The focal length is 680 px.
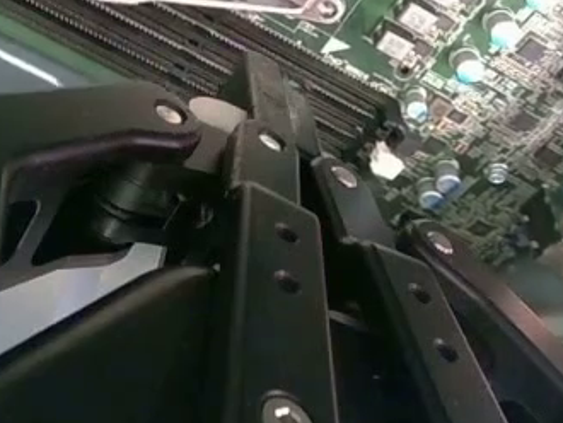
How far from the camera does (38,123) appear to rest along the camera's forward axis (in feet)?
0.290

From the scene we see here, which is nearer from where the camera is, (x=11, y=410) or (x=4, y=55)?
(x=11, y=410)

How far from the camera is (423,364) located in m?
0.084

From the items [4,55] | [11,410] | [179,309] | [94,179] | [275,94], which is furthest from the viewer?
[4,55]

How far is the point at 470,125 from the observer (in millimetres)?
228

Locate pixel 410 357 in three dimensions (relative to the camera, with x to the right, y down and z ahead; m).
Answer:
(0.015, 0.017, 0.086)

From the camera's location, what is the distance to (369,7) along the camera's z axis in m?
0.201

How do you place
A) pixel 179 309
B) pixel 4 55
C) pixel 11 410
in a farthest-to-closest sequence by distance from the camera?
pixel 4 55, pixel 179 309, pixel 11 410

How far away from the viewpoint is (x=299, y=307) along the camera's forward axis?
0.081 metres

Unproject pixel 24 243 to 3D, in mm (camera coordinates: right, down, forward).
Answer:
(-36, 4, 93)

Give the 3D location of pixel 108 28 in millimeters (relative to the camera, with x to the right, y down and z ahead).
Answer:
(-55, -58, 206)

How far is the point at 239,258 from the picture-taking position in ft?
0.275

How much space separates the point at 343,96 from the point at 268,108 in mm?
89

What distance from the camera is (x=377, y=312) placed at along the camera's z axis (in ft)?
0.311

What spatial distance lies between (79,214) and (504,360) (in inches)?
2.69

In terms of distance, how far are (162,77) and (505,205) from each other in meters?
0.131

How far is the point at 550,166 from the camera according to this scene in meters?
0.238

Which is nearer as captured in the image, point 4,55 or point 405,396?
point 405,396

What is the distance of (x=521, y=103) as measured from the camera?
0.221 m

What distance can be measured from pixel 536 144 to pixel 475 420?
172 millimetres

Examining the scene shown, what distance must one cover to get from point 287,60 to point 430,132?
2.23 inches

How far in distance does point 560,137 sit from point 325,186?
0.456 ft

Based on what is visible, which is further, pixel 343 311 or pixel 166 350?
pixel 343 311
